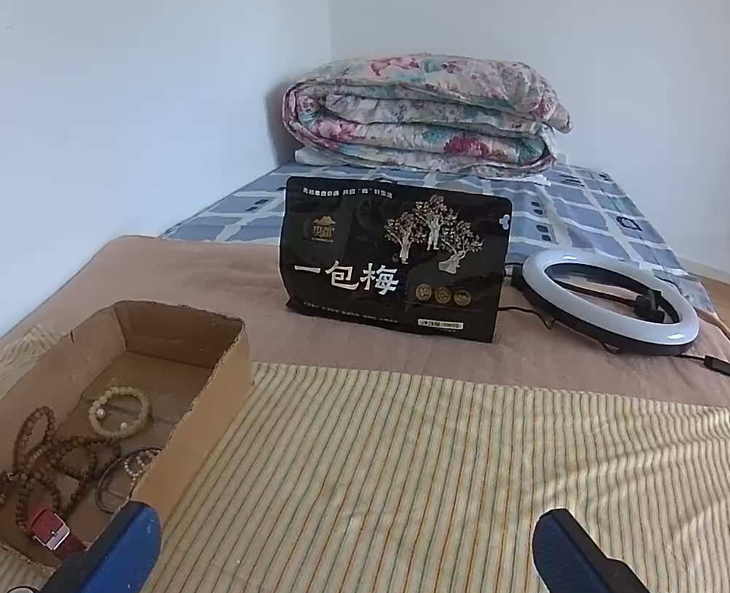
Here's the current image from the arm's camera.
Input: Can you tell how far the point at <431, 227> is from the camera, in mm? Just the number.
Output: 438
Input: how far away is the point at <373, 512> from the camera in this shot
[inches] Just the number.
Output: 10.9
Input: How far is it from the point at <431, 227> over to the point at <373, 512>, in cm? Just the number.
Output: 27.3
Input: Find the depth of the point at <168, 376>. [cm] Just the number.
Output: 39.3
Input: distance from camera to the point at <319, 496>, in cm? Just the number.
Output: 28.7
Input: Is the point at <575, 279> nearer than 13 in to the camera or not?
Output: No.
